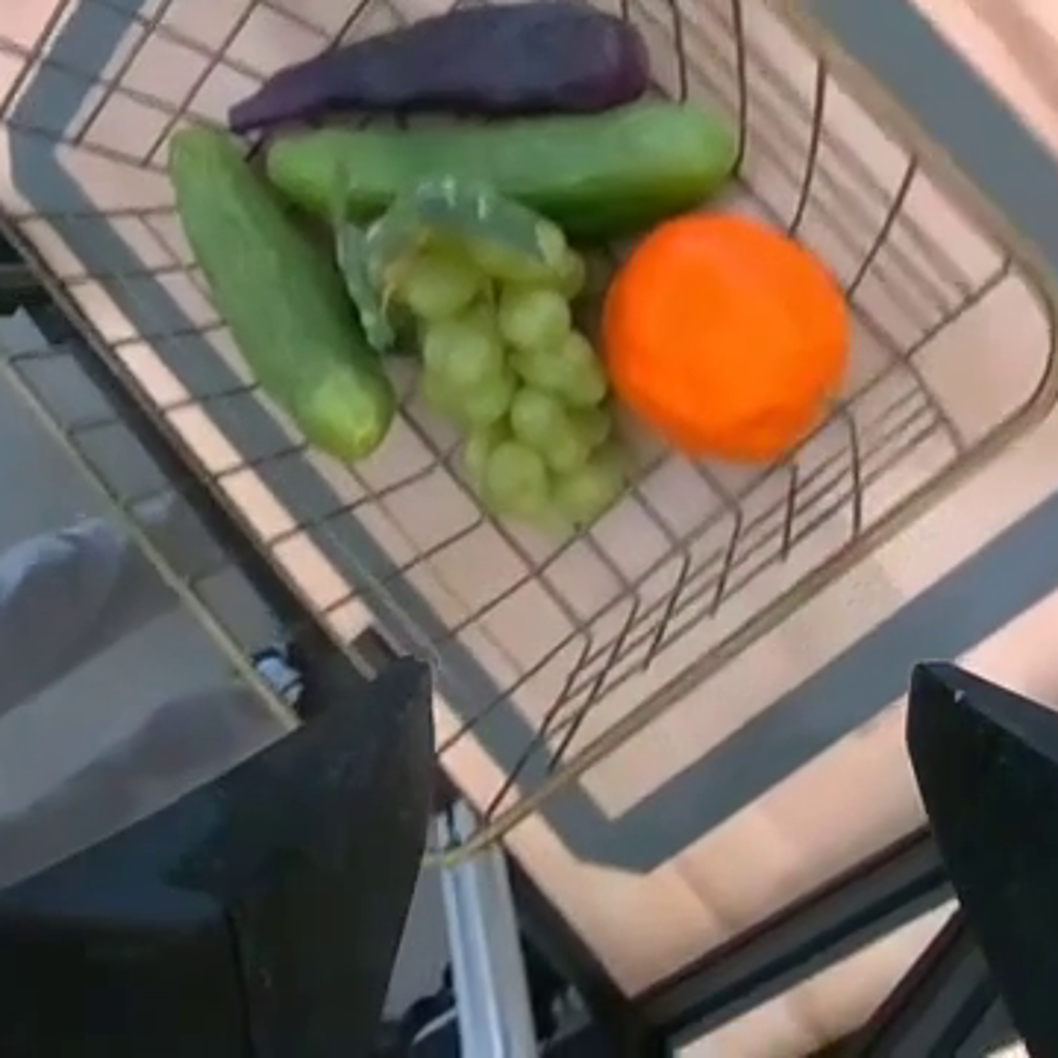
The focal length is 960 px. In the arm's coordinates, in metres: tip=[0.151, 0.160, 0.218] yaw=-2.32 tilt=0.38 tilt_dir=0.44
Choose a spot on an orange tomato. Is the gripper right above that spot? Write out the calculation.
Orange tomato: at (727, 330)
Going straight down, the gripper lands at: (867, 451)
Offset right in the picture ≈ -0.035 m
Offset up in the picture ≈ 0.039 m
Picture right, in the arm's axes = (cos(yaw), sin(yaw)) = (cos(-2.32), sin(-2.32)) = (-0.681, -0.732)
Picture up, in the arm's axes = (-sin(yaw), cos(yaw)) = (0.732, -0.681)
Move = offset right * picture right + offset up * picture up = -0.035 * (-0.681, -0.732) + 0.039 * (0.732, -0.681) = (0.052, -0.001) m
New position = tip + move = (0.151, 0.160) + (0.052, -0.001) = (0.203, 0.159) m
Distance to move = sqrt(0.052^2 + (-0.001)^2) = 0.052 m
Lined up (within 0.02 m)? 0.052 >= 0.02, so no
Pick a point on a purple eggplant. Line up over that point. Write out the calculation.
Purple eggplant: at (459, 63)
Going straight down, the gripper lands at: (867, 451)
Offset right in the picture ≈ -0.133 m
Offset up in the picture ≈ 0.124 m
Picture right, in the arm's axes = (cos(yaw), sin(yaw)) = (cos(-2.32), sin(-2.32)) = (-0.681, -0.732)
Picture up, in the arm's axes = (-sin(yaw), cos(yaw)) = (0.732, -0.681)
Move = offset right * picture right + offset up * picture up = -0.133 * (-0.681, -0.732) + 0.124 * (0.732, -0.681) = (0.181, 0.013) m
New position = tip + move = (0.151, 0.160) + (0.181, 0.013) = (0.332, 0.173) m
Distance to move = sqrt(0.181^2 + 0.013^2) = 0.181 m
Already lined up (within 0.02 m)? 0.181 >= 0.02, so no
